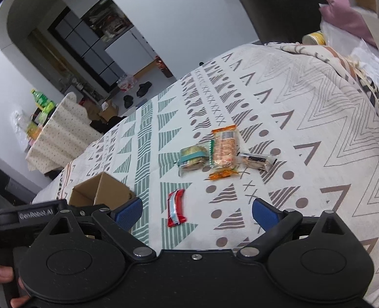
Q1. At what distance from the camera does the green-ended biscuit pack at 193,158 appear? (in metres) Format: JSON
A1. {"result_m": 0.338}

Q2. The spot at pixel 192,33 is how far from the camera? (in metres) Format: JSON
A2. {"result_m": 1.238}

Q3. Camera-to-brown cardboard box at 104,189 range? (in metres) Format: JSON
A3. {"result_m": 0.322}

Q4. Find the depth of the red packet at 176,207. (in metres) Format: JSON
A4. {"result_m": 0.297}

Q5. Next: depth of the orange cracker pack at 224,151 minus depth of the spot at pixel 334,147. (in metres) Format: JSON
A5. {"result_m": 0.105}

